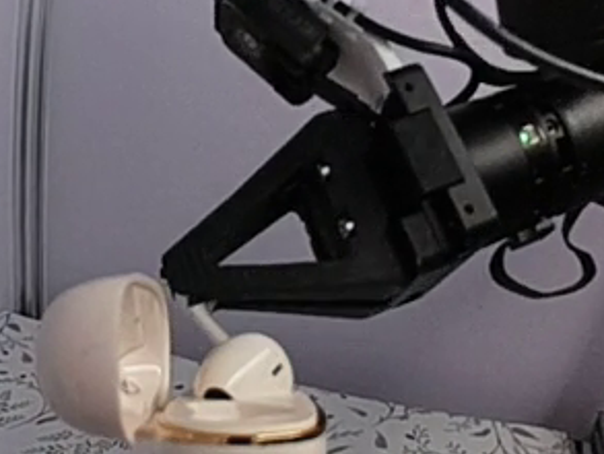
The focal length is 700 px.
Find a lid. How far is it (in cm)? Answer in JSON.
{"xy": [104, 337], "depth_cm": 8.1}
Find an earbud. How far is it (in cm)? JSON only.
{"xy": [250, 368], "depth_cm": 8.5}
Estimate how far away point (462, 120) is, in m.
0.25
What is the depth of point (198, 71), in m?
0.80
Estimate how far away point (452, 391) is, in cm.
74.0
